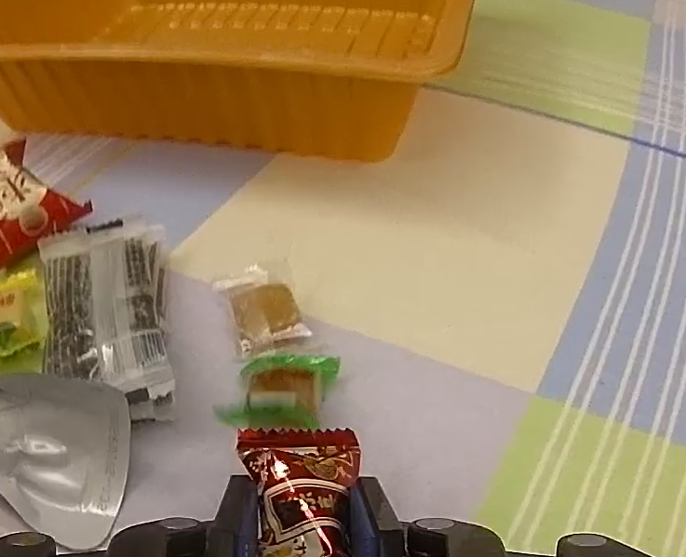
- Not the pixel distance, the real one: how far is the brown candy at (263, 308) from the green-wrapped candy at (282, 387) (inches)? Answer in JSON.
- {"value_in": 1.3}
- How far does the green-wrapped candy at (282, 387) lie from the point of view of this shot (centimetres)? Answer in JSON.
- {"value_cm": 20.5}
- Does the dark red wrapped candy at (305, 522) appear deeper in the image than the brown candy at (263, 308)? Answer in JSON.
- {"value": false}
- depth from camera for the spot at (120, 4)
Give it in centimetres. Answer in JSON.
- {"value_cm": 44.4}
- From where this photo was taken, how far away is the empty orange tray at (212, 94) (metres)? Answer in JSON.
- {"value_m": 0.288}
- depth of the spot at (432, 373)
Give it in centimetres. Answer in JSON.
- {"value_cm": 22.2}
